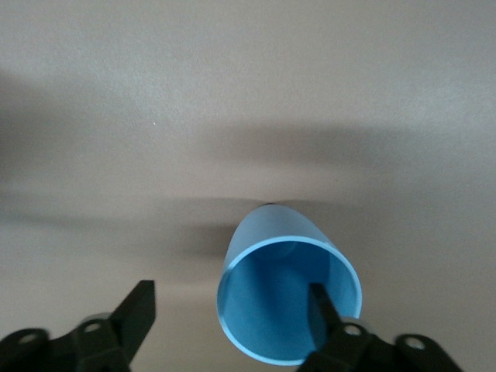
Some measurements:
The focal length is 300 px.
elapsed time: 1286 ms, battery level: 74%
Operator: Estimate the distance between the camera and the blue cup @ x=271, y=239. (in centimetres) Number only.
Robot: 15.3
Operator: Which way should I jog the tool to line it up with the blue cup @ x=271, y=239, left or right?
Robot: right
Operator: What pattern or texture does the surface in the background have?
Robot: Plain and smooth, with soft shadows
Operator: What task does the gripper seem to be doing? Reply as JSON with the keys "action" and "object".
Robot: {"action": "grasping or releasing", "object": "blue cup"}
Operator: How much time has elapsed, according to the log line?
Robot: The elapsed time is 1286 ms.
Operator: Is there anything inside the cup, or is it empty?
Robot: The cup looks empty.
